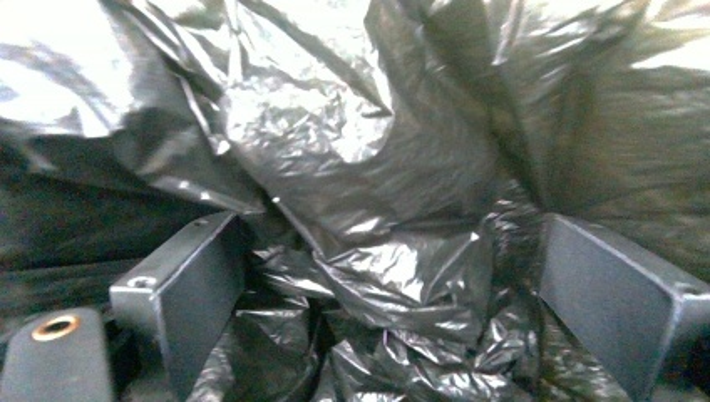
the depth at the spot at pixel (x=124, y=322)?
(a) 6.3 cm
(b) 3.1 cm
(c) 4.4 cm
a

